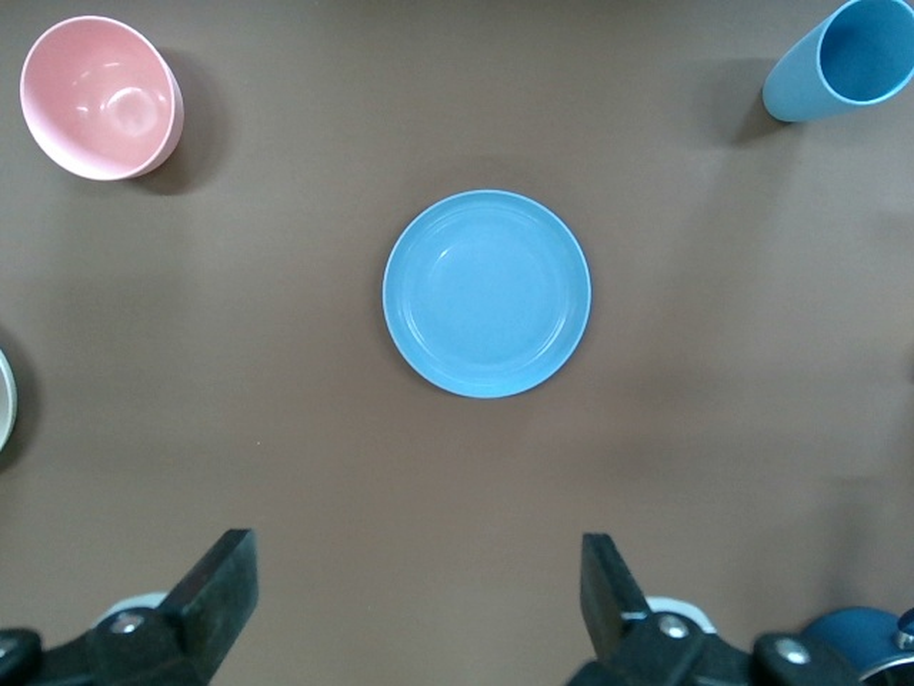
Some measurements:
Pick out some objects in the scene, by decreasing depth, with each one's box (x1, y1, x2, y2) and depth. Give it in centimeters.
white bowl: [0, 350, 17, 450]; 55.1 cm
blue plate: [383, 190, 591, 397]; 54.5 cm
pink bowl: [20, 16, 184, 180]; 51.4 cm
blue cup: [763, 0, 914, 121]; 46.6 cm

